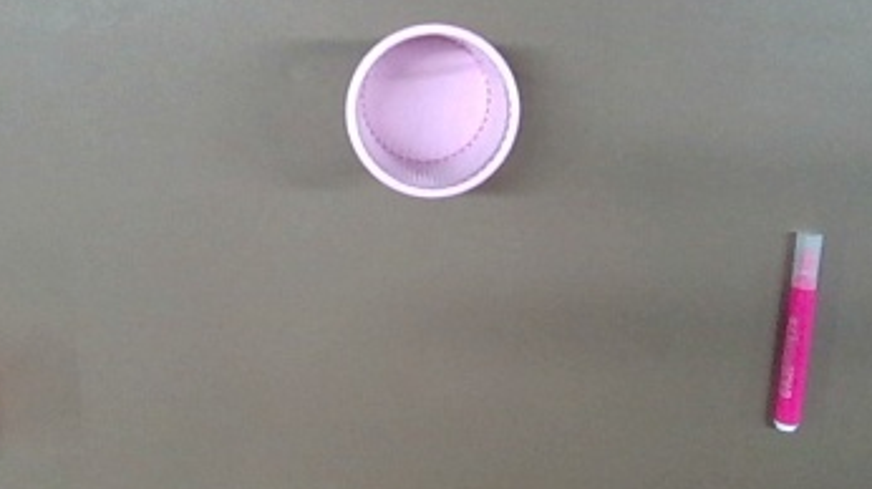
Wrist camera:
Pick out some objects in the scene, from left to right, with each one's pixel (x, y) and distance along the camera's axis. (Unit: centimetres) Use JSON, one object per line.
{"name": "pink cup", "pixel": [432, 112], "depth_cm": 59.3}
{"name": "pink marker", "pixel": [800, 311], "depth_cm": 61.6}

